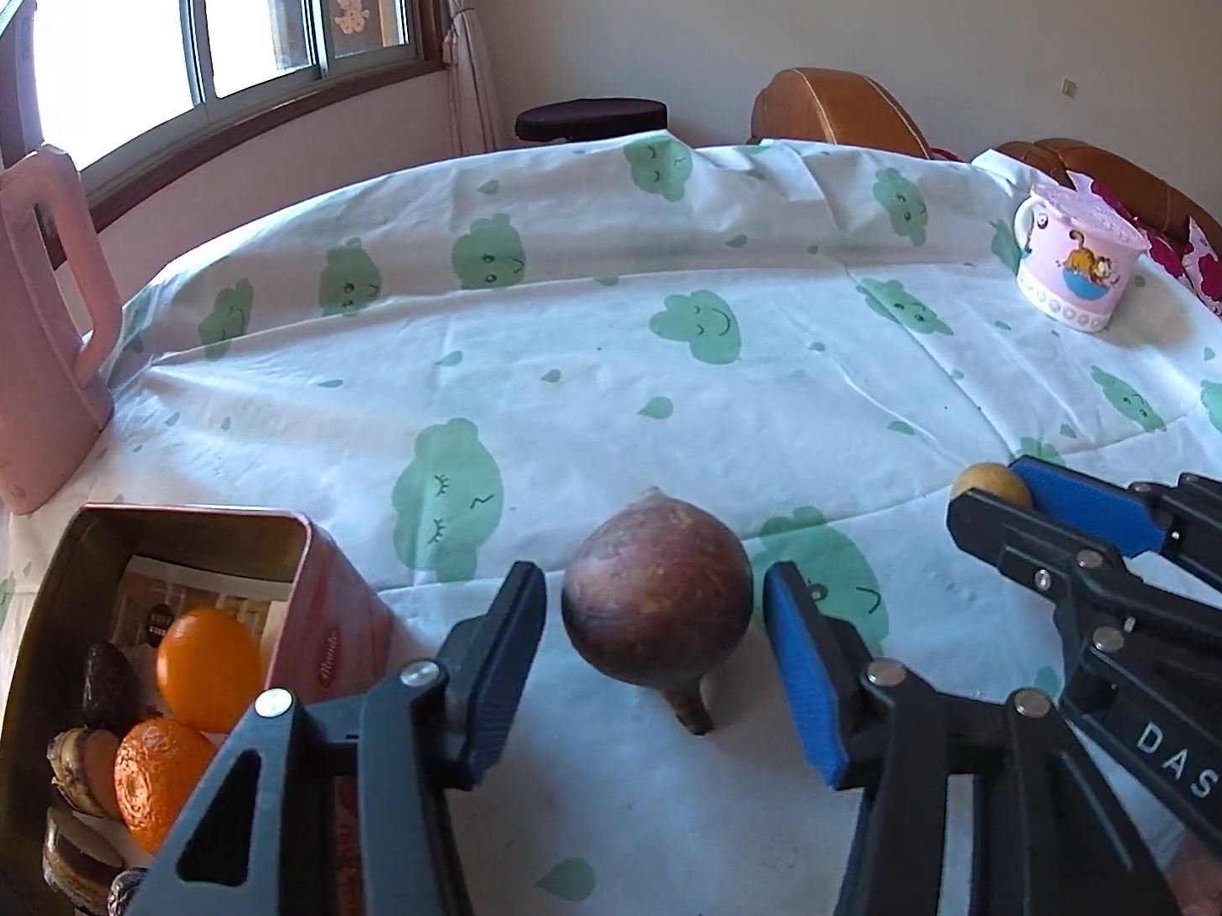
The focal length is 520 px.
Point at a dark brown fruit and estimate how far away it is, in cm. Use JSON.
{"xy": [659, 583], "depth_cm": 9.8}
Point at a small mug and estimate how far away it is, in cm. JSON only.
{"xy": [1078, 248], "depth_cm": 24.0}
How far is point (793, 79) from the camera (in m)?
1.164
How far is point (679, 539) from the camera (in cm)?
10.6
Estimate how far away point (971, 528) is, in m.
0.119
